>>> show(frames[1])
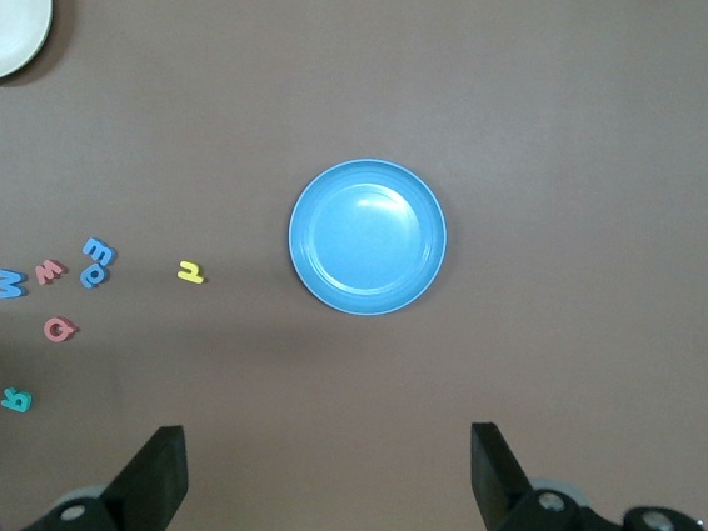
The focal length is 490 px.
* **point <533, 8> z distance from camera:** 59 centimetres
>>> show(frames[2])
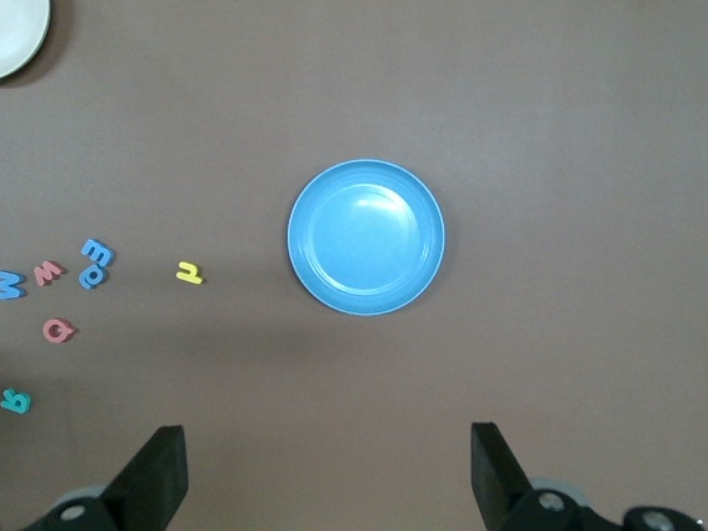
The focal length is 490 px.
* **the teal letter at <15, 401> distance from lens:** 67 centimetres
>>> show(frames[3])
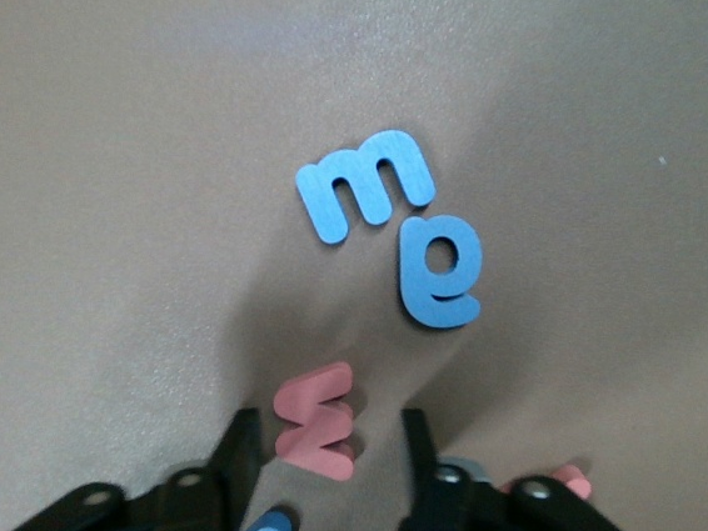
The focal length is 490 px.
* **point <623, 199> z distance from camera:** 15 centimetres
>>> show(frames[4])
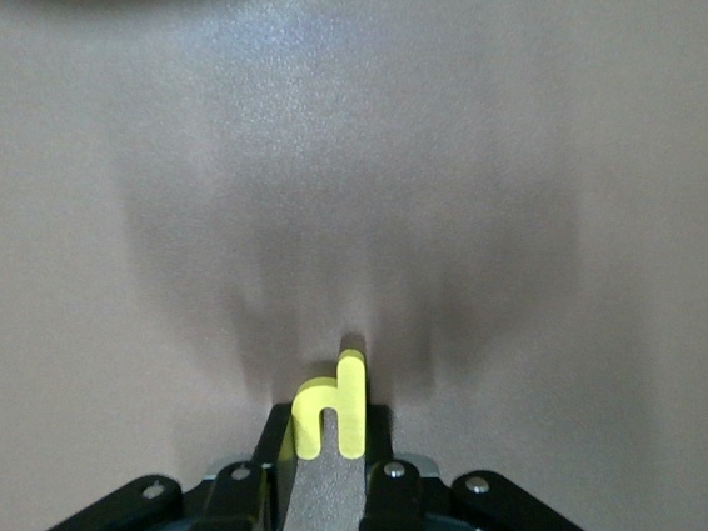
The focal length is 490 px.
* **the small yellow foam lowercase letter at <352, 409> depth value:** 15 centimetres
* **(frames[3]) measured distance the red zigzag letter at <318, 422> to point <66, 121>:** 12 centimetres
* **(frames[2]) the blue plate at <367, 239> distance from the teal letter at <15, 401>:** 53 centimetres
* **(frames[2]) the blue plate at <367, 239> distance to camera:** 63 centimetres
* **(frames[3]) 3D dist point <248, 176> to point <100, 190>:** 5 centimetres
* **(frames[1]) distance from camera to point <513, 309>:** 64 centimetres
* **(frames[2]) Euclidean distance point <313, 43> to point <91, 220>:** 37 centimetres
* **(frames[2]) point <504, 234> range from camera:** 63 centimetres
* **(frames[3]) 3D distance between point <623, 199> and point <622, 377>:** 6 centimetres
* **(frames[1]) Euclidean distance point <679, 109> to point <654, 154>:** 6 centimetres
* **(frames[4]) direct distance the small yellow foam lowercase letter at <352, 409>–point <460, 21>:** 12 centimetres
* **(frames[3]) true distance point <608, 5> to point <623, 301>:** 9 centimetres
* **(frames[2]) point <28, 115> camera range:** 62 centimetres
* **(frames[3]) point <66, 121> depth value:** 15 centimetres
